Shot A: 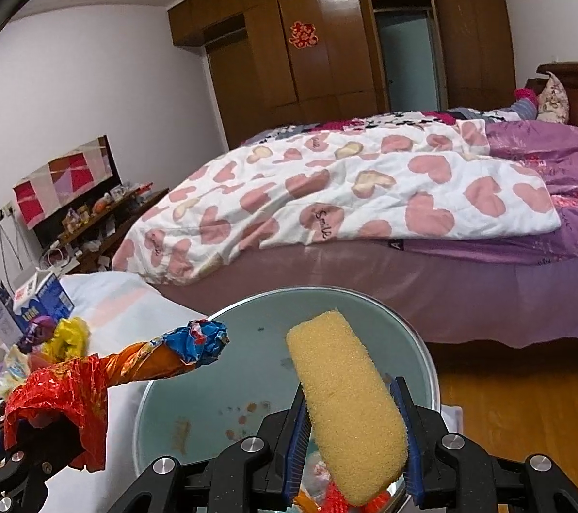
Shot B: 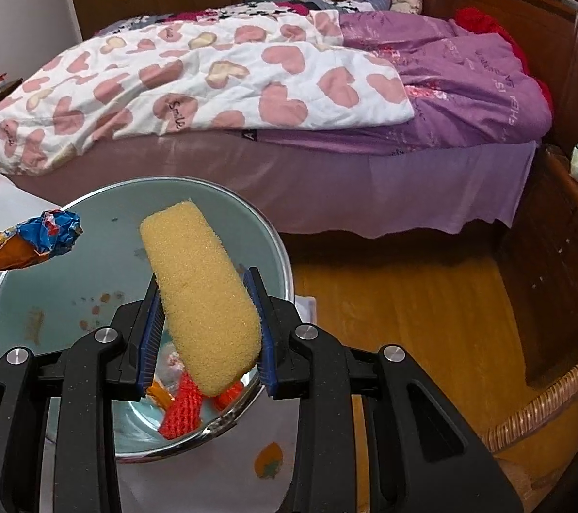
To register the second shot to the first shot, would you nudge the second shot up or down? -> down
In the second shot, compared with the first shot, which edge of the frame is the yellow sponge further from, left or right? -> right
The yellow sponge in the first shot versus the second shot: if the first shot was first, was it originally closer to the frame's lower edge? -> yes
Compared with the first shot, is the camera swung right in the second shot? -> yes
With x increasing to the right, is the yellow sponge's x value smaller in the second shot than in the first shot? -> yes
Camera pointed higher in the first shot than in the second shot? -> yes
